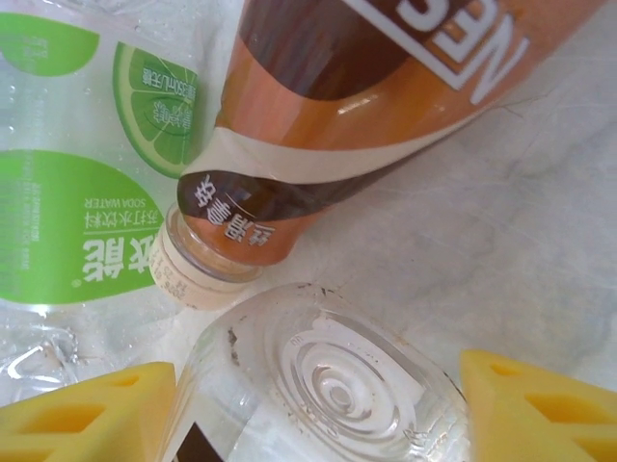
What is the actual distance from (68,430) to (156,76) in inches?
3.59

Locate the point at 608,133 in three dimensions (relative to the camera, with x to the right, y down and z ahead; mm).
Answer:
(70, -23, 86)

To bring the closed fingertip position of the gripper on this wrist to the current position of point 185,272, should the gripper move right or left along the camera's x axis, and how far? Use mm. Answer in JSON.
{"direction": "left", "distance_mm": 34}

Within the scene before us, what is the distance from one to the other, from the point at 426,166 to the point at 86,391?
0.096 m

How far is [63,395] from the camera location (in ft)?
0.234

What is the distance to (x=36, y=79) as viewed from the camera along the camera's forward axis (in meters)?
0.090

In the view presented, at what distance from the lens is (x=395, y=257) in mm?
110

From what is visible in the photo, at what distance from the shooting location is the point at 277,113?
0.070 metres

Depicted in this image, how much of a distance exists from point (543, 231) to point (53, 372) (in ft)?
0.473

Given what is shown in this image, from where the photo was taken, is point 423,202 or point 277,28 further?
point 423,202

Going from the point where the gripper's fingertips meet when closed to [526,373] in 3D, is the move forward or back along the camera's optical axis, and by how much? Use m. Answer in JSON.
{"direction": "back", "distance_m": 0.017}

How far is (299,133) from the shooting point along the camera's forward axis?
0.071 meters

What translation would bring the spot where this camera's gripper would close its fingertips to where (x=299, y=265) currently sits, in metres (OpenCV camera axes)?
(-0.003, -0.024, 0.031)

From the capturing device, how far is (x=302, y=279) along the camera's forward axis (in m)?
0.124

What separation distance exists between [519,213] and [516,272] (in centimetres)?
1.5

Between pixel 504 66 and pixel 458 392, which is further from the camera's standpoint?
pixel 458 392

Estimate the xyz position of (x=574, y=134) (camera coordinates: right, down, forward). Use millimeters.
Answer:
(64, -23, 89)

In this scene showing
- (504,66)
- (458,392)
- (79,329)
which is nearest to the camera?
(504,66)

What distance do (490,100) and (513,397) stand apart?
0.054 meters

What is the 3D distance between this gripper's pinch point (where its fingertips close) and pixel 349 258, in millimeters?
38

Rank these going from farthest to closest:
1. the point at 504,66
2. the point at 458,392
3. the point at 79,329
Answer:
1. the point at 79,329
2. the point at 458,392
3. the point at 504,66

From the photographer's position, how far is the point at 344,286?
4.62 inches

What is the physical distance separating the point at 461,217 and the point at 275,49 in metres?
0.065

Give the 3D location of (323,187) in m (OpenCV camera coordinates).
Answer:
(0.004, -0.009, 0.080)

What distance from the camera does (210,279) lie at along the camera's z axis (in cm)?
10.3

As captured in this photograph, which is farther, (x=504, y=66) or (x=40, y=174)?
(x=40, y=174)

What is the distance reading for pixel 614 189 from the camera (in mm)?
86
